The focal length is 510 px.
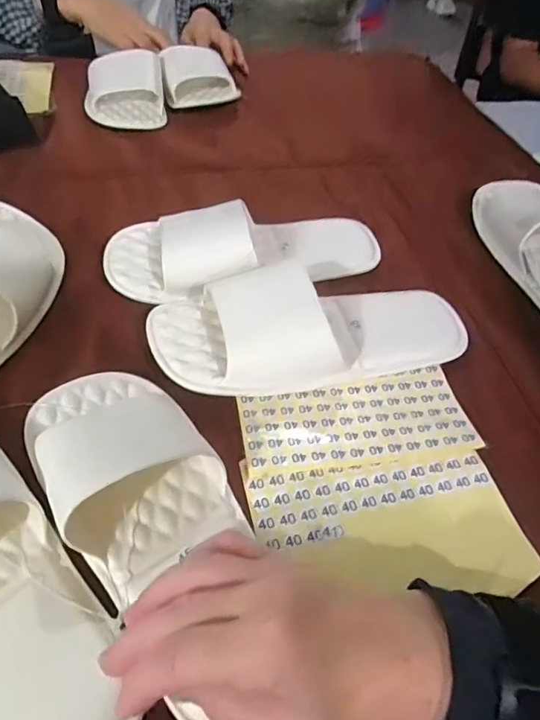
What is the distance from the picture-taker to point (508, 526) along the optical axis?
1.082 feet

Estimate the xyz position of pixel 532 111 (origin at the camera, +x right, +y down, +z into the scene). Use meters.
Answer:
(0.664, -0.627, 1.283)

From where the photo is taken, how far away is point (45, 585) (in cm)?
27.6

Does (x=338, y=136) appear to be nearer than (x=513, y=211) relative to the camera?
No

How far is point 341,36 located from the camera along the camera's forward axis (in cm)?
242.9

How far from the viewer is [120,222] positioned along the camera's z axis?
0.525m

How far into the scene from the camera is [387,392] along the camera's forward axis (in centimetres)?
39.9

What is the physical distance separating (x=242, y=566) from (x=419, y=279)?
373mm

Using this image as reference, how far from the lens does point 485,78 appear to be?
5.395 feet

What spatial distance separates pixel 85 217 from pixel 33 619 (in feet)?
1.272

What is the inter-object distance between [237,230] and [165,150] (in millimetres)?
267

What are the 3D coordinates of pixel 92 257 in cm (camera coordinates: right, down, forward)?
(-16.2, -9.4, 46.6)

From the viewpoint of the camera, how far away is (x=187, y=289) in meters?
0.437

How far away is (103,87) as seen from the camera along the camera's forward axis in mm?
686

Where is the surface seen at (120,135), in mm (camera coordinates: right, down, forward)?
(-187, -280, 638)

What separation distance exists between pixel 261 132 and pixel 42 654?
631 millimetres

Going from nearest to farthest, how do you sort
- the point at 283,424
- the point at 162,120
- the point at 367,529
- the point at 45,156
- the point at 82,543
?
the point at 82,543 < the point at 367,529 < the point at 283,424 < the point at 45,156 < the point at 162,120

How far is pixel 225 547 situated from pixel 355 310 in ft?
0.825

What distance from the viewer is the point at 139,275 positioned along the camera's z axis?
0.444m

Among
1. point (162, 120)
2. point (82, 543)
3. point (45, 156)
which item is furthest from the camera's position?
point (162, 120)

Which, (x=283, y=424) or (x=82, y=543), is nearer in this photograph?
(x=82, y=543)

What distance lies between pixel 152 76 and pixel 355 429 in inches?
22.83
